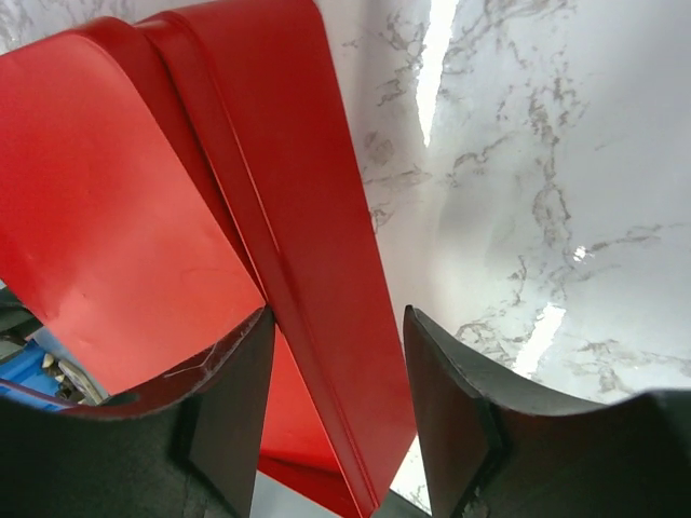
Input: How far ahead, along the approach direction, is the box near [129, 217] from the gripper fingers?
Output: 23mm
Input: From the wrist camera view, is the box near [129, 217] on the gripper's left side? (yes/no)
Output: Yes
